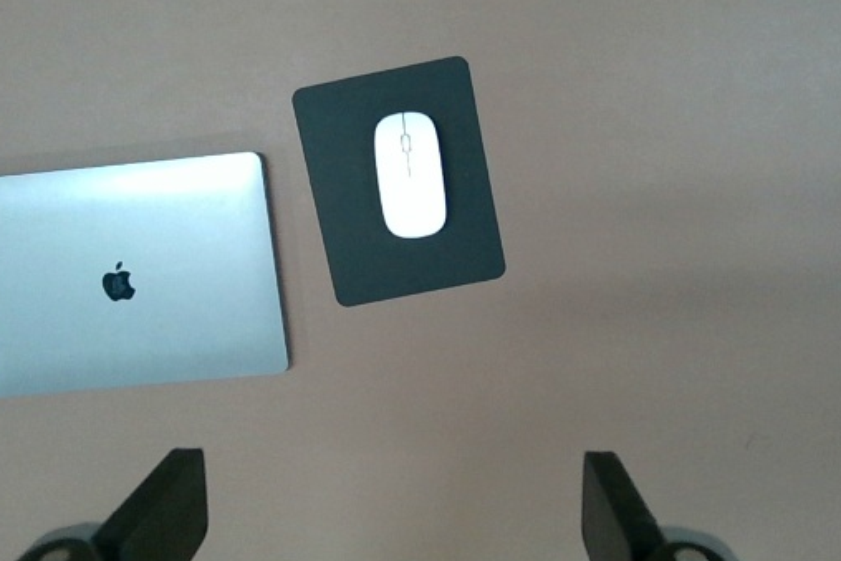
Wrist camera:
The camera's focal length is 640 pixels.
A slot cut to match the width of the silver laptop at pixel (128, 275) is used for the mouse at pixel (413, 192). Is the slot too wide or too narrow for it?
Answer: Too wide
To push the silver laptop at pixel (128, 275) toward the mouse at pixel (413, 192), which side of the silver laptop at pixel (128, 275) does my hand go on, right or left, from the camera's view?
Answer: Left
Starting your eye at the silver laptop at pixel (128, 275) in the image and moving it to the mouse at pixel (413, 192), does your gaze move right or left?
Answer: Right
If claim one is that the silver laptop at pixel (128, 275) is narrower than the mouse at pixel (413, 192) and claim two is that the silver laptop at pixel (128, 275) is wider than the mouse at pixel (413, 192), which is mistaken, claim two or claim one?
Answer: Claim one
